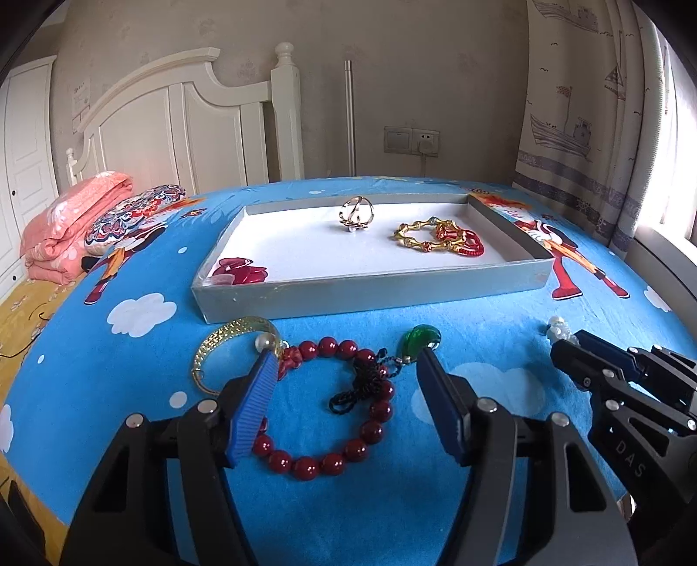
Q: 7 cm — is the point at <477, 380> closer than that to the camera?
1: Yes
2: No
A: 2
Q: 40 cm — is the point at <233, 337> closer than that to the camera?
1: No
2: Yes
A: 2
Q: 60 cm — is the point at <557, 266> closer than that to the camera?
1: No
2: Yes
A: 2
